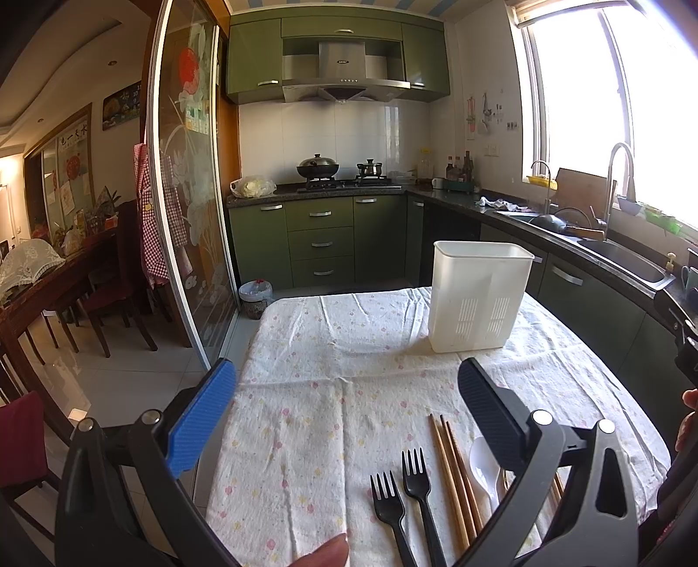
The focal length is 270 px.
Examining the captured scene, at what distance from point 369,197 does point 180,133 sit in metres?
1.309

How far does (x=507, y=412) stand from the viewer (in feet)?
0.222

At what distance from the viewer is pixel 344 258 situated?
201.5 centimetres

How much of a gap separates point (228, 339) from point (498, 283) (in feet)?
5.371

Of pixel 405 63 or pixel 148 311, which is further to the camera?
pixel 148 311

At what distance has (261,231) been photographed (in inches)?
71.07

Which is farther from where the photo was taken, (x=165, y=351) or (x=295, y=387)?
(x=165, y=351)

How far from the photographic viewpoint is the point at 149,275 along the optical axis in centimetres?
117.8

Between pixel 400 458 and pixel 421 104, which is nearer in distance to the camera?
pixel 400 458

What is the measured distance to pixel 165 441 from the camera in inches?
2.24

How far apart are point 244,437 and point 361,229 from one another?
1.782 meters

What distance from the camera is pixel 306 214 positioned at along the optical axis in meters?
1.810

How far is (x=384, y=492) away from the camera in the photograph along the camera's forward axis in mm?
201

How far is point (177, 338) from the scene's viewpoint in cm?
159.9

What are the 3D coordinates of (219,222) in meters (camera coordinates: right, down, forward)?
(-0.849, -0.429, 1.616)

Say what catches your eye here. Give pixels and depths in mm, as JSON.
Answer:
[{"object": "white spoon", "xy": [484, 466], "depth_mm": 208}]

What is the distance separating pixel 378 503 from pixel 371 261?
1921 mm

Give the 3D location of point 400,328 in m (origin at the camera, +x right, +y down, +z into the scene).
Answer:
(0.094, 0.073, 0.453)
